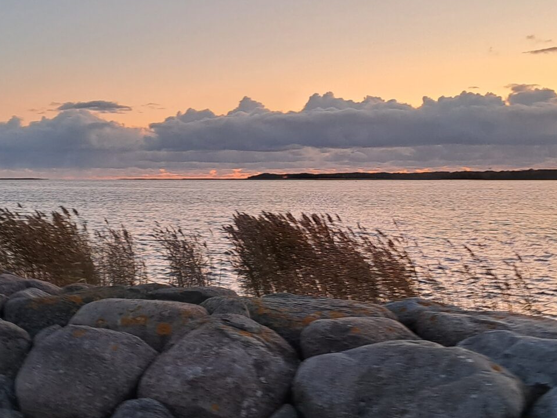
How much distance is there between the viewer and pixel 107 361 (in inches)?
190

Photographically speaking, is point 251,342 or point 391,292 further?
point 391,292

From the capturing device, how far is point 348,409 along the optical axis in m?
4.33

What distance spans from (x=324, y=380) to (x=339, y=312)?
1.24m

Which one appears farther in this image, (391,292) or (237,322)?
(391,292)

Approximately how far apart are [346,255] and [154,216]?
28326mm

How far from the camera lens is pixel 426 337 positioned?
5.73 m

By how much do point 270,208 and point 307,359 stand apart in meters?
42.7

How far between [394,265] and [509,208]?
41.8 meters

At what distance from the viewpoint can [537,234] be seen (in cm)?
2753

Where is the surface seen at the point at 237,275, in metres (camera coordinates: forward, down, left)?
(11.43, 0.97, 0.61)

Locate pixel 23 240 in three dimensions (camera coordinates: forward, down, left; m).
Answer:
(10.39, 0.43, 3.47)

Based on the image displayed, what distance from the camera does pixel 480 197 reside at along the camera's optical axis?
256 feet

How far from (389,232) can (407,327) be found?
71.2ft

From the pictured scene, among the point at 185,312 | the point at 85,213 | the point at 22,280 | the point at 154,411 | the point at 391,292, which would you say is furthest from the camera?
the point at 85,213

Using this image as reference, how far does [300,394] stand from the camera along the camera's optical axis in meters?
4.58

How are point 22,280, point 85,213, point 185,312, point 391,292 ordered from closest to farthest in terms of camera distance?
point 185,312 < point 22,280 < point 391,292 < point 85,213

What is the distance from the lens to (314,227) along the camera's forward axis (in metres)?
10.2

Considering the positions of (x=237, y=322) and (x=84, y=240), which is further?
(x=84, y=240)

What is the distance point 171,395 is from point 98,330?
0.78 m

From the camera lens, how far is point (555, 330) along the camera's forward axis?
555 cm

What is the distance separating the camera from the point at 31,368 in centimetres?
486

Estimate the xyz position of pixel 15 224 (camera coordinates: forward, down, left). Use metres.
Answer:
(10.53, 0.22, 3.63)
